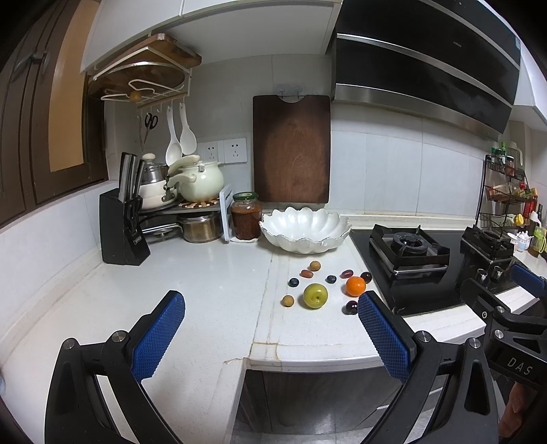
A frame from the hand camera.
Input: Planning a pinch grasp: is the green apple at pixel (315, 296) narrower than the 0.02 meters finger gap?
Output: Nope
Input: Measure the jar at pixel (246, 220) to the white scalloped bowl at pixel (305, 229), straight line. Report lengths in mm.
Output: 218
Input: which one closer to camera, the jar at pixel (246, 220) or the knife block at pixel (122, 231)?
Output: knife block
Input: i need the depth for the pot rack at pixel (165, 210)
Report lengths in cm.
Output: 62.9
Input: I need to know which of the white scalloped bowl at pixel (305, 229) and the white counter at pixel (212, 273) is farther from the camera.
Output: white scalloped bowl
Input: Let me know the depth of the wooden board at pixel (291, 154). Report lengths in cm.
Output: 68.5
